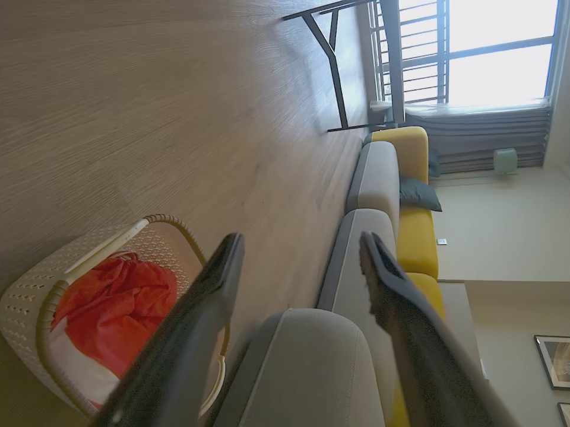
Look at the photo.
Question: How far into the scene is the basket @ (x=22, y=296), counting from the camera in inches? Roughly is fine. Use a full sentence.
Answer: The camera is separated from the basket @ (x=22, y=296) by 13 inches.

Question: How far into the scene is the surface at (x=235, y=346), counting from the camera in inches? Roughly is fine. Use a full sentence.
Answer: The camera is separated from the surface at (x=235, y=346) by 32 inches.

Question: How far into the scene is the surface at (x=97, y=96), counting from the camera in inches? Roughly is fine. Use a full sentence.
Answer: The camera is separated from the surface at (x=97, y=96) by 20 inches.

